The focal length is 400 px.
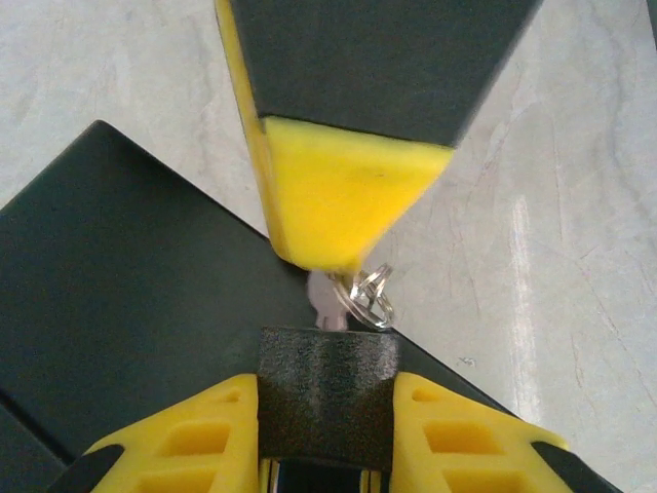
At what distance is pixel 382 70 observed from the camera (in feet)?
0.206

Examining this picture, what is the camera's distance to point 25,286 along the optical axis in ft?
0.345

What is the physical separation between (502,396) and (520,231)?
11.6cm

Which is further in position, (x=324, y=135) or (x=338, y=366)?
(x=338, y=366)

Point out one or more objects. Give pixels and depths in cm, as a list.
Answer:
- black rectangular box [123, 308]: 10.3 cm
- small dark grey metal padlock [326, 370]: 8.6 cm
- thin pale silvery metal key [326, 300]: 10.2 cm

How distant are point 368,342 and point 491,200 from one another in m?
0.246

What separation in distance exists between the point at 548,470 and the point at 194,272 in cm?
8.6

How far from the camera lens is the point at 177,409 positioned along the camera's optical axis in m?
0.074

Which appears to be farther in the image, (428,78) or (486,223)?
(486,223)

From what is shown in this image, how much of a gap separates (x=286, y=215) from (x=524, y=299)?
24.9cm

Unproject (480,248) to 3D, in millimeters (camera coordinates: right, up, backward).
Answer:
(113, 0, -287)

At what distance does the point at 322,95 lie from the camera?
6.3 centimetres

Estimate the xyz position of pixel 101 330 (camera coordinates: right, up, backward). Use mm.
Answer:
(-56, -21, -101)

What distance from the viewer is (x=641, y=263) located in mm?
283

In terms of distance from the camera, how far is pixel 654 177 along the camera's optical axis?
30.1 centimetres

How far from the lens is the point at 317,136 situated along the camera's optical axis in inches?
2.59

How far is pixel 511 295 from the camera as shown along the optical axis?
278mm

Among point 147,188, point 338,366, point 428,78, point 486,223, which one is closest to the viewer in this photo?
point 428,78
